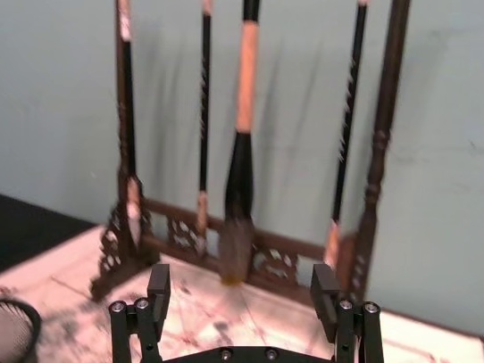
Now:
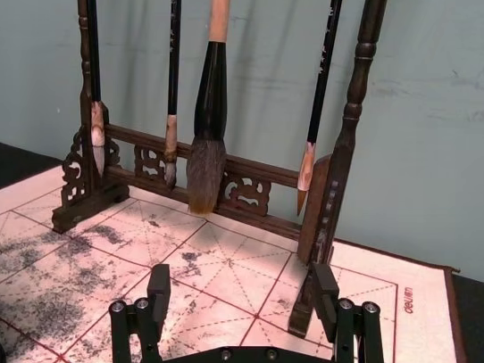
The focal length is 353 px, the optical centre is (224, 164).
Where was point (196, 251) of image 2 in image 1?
[227, 320]
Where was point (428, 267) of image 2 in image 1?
[466, 338]
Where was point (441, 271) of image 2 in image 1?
[480, 342]
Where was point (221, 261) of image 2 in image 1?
[253, 332]
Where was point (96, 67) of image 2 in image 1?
[132, 145]
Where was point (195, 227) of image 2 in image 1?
[226, 296]
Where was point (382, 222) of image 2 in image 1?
[413, 287]
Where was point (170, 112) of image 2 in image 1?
[200, 189]
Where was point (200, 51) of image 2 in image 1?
[226, 125]
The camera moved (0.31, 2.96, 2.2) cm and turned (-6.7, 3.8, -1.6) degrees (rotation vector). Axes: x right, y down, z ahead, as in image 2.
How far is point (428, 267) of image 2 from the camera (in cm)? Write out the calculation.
Same point in image 1: (466, 338)
Lens distortion: small
Corrected for the turn = (466, 338) rotated by (6.7, -3.8, 1.6) degrees = (419, 289)
Disparity in y = 289 - 267 = 22 px
Pixels from centre = 289 - 164 = 125 px
Depth = (focal length · move down - pixels from centre · move ahead) / disparity = (353 · 2.96 - 125 · 2.2) / 22 = (1044.88 - 275) / 22 = 769.88 / 22 = 35.0 cm
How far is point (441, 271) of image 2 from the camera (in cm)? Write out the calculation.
Same point in image 1: (480, 342)
Lens distortion: small
Corrected for the turn = (480, 342) rotated by (6.7, -3.8, 1.6) degrees = (431, 293)
Disparity in y = 293 - 271 = 22 px
Pixels from centre = 293 - 164 = 129 px
Depth = (focal length · move down - pixels from centre · move ahead) / disparity = (353 · 2.96 - 129 · 2.2) / 22 = (1044.88 - 283.8) / 22 = 761.08 / 22 = 34.6 cm
